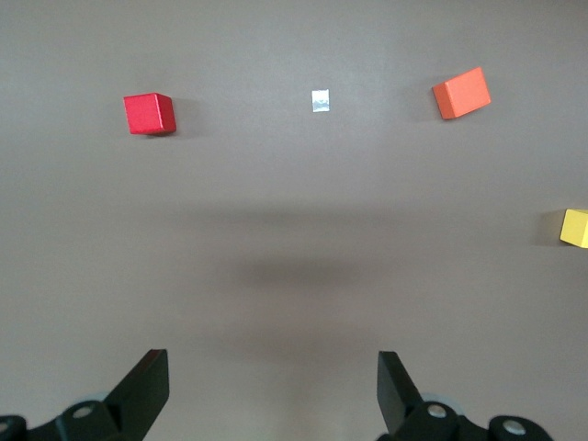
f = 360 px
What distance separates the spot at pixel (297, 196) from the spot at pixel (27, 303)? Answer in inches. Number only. 19.7
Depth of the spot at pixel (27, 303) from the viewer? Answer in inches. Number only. 23.9
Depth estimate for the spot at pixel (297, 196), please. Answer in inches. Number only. 21.7
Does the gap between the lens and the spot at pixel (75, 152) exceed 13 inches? yes
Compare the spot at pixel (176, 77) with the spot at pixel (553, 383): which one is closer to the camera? spot at pixel (176, 77)
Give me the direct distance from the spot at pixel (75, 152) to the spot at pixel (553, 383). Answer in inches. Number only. 34.7
